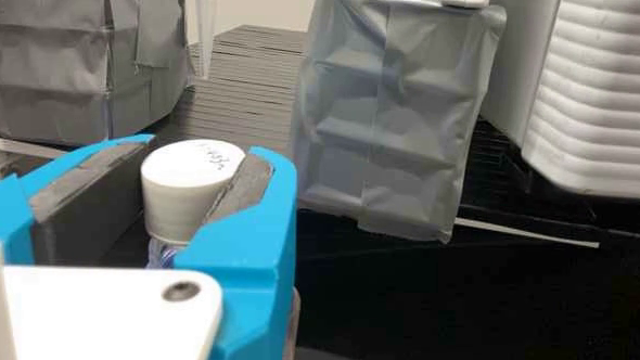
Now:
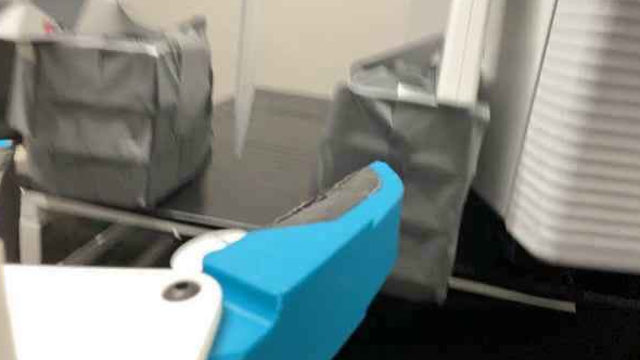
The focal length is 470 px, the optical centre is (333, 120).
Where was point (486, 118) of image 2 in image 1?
[501, 24]
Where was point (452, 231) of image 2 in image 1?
[459, 162]
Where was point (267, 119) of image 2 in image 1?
[255, 56]
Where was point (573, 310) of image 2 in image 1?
[596, 247]
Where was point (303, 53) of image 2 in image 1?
out of view
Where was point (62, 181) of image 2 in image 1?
[14, 120]
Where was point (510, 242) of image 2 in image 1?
[526, 172]
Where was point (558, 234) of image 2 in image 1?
[585, 161]
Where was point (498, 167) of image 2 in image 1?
[512, 89]
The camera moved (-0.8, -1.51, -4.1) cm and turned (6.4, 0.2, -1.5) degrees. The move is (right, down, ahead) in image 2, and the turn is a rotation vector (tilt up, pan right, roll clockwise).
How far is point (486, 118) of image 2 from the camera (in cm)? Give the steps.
Match in image 1: (501, 24)
Lens distortion: small
With the camera's turn undone = (501, 24) rotated by (-6.4, -0.2, 1.5) degrees = (498, 82)
Shift in y = 82 - 118 = -36 px
Pixels from centre = 82 - 120 = -38 px
Depth = (focal length * move down - pixels from centre * move ahead) / shift = (470 * (-1.51) - (-38) * (-4.1)) / (-36) = (-709.7 - 155.8) / (-36) = -865.5 / (-36) = 24.0 cm
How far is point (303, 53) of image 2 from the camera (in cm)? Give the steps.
Match in image 1: out of view, so can't triangulate
Depth by eye: about 103.2 cm
